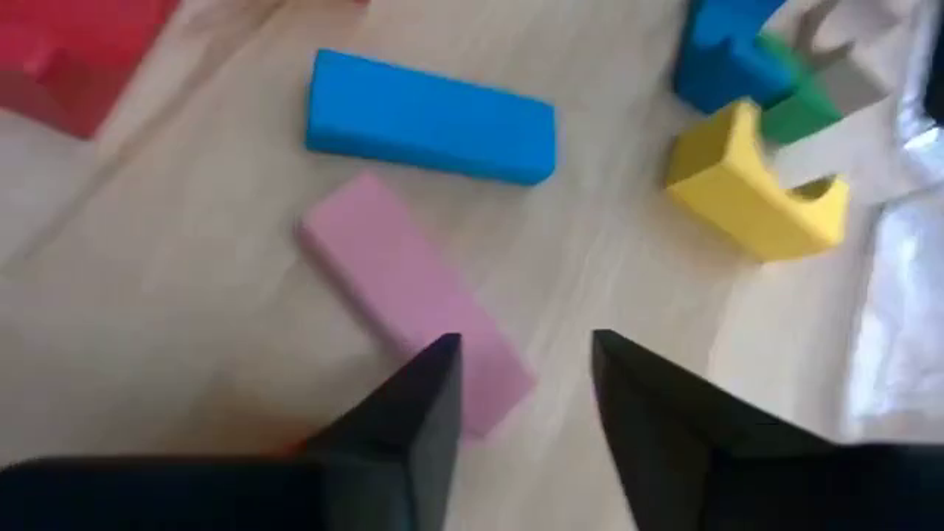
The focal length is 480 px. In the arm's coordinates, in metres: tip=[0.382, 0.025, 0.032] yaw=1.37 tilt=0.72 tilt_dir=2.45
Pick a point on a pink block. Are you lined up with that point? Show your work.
Pink block: pixel (416, 307)
Going straight down, the gripper lands at: (466, 359)
Offset right in the image ≈ -0.016 m
Offset up in the image ≈ 0.013 m
Image right, in the arm's axes = (cos(yaw), sin(yaw)) = (cos(1.37), sin(1.37)) = (0.199, 0.980)
Image up, in the arm's axes = (-sin(yaw), cos(yaw)) = (-0.980, 0.199)
Move = offset right × image right + offset up × image up = -0.016 × (0.199, 0.980) + 0.013 × (-0.980, 0.199) = (-0.016, -0.013) m
Goal = tip + move = (0.382, 0.025) + (-0.016, -0.013) = (0.366, 0.012) m
Distance to move = √((-0.016)² + (-0.013)²) = 0.021 m
Lined up (within 0.02 m)? 0.021 ≥ 0.02, so no
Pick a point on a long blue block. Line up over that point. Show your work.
Long blue block: pixel (429, 120)
Going straight down, the gripper lands at: (466, 359)
Offset right in the image ≈ -0.018 m
Offset up in the image ≈ 0.065 m
Image right, in the arm's axes = (cos(yaw), sin(yaw)) = (cos(1.37), sin(1.37)) = (0.199, 0.980)
Image up, in the arm's axes = (-sin(yaw), cos(yaw)) = (-0.980, 0.199)
Move = offset right × image right + offset up × image up = -0.018 × (0.199, 0.980) + 0.065 × (-0.980, 0.199) = (-0.067, -0.005) m
Goal = tip + move = (0.382, 0.025) + (-0.067, -0.005) = (0.315, 0.020) m
Distance to move = √((-0.067)² + (-0.005)²) = 0.067 m
Lined up already (within 0.02 m)? 0.067 ≥ 0.02, so no
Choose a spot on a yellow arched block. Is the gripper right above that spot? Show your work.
Yellow arched block: pixel (750, 186)
Going straight down, the gripper lands at: (466, 359)
Offset right in the image ≈ 0.095 m
Offset up in the image ≈ 0.059 m
Image right, in the arm's axes = (cos(yaw), sin(yaw)) = (cos(1.37), sin(1.37)) = (0.199, 0.980)
Image up, in the arm's axes = (-sin(yaw), cos(yaw)) = (-0.980, 0.199)
Move = offset right × image right + offset up × image up = 0.095 × (0.199, 0.980) + 0.059 × (-0.980, 0.199) = (-0.039, 0.105) m
Goal = tip + move = (0.382, 0.025) + (-0.039, 0.105) = (0.343, 0.130) m
Distance to move = √((-0.039)² + 0.105²) = 0.112 m
Lined up (within 0.02 m)? 0.112 ≥ 0.02, so no
